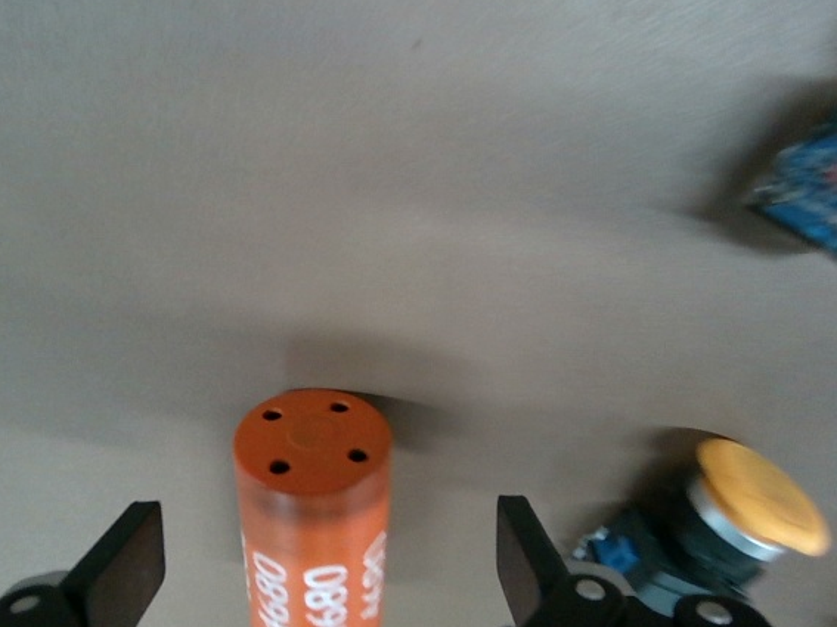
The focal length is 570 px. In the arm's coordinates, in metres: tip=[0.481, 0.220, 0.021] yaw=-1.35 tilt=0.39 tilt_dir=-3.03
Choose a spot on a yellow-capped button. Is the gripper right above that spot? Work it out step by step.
Yellow-capped button: pixel (740, 502)
Going straight down, the gripper lands at: (333, 511)
Offset right in the picture ≈ 0.118 m
Offset up in the picture ≈ -0.001 m
Picture right, in the arm's axes = (cos(yaw), sin(yaw)) = (cos(-1.35), sin(-1.35)) = (0.219, -0.976)
Picture up, in the arm's axes = (-sin(yaw), cos(yaw)) = (0.976, 0.219)
Move = offset right · picture right + offset up · picture up = 0.118 · (0.219, -0.976) + (-0.001) · (0.976, 0.219) = (0.025, -0.115) m
New position = tip + move = (0.481, 0.220) + (0.025, -0.115) = (0.506, 0.105) m
Distance to move = √(0.025² + (-0.115)²) = 0.118 m
Lined up (within 0.02 m)? 0.118 ≥ 0.02, so no
